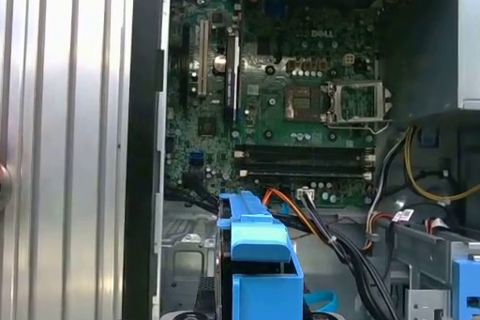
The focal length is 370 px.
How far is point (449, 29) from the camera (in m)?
0.31
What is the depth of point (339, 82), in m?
0.43
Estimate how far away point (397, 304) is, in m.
0.43
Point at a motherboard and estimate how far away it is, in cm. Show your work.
Location: (276, 98)
Edges: (266, 187), (281, 18)
Size in the image = sqrt((281 - 266)^2 + (187 - 18)^2) = 170 px
Actual size: about 20.0 cm
Depth = focal length * actual size / size in the image = 370 * 20.0 / 170 = 43.5 cm
